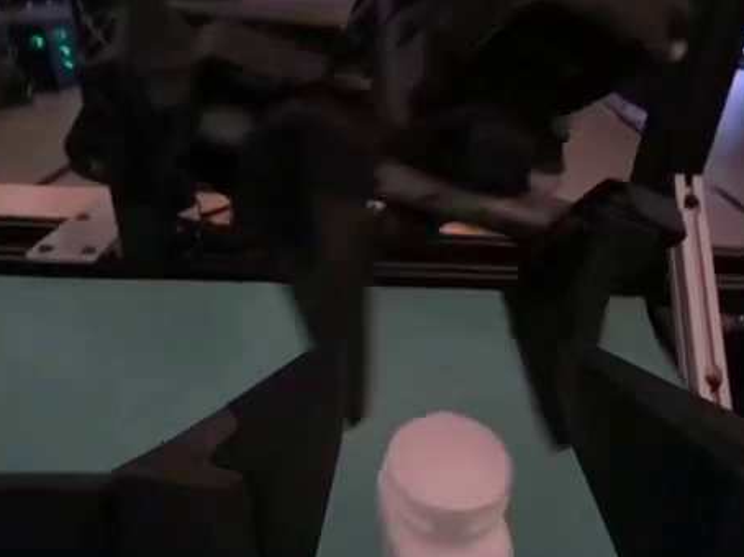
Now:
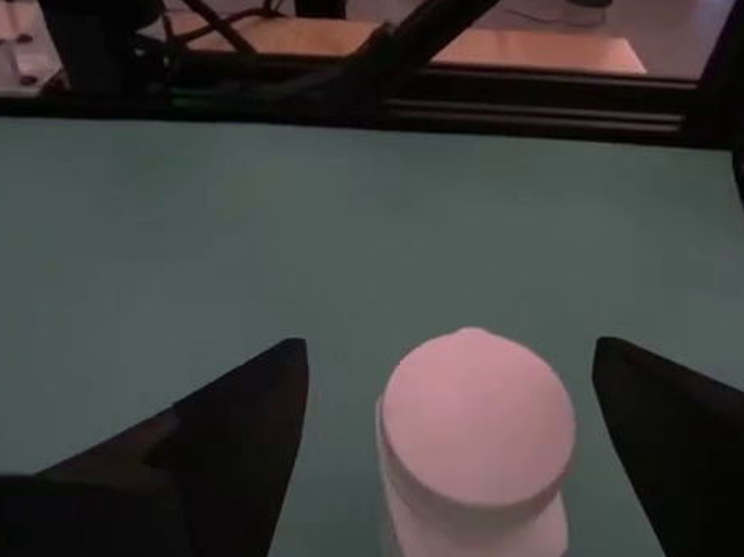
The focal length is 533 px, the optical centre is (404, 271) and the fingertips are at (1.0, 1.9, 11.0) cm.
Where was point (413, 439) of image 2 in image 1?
[406, 469]
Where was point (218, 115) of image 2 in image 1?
[240, 275]
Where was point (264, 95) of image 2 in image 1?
[278, 260]
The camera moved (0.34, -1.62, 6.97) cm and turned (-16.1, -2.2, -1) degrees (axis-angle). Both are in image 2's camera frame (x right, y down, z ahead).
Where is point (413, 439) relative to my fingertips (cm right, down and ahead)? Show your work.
Same point in image 1: (406, 469)
Lens distortion: small
Corrected for the turn = (406, 469) rotated by (16.1, 2.2, 1) degrees = (424, 311)
Shift in y = 311 − 439 = -128 px
Pixels from centre = 311 − 271 = 40 px
Depth = (focal length × move down − pixels from centre × move ahead) ÷ shift = (533 × (-1.62) − 40 × 6.97) ÷ (-128) = (-863.46 − 278.8) ÷ (-128) = -1142.26 ÷ (-128) = 8.9 cm
Right of the camera = (x − centre x) × depth ÷ focal length = (413 − 404) × 8.9 ÷ 533 = 0.2 cm
Down from the camera = (y − centre y) × depth ÷ focal length = (439 − 271) × 8.9 ÷ 533 = 2.8 cm
From the fingertips = (right, down, depth) − fingertips = (0.2, 2.8, 8.9) − (1.0, 1.9, 11.0) = (-0.8, 0.9, -2.1) cm
Between the fingers? yes
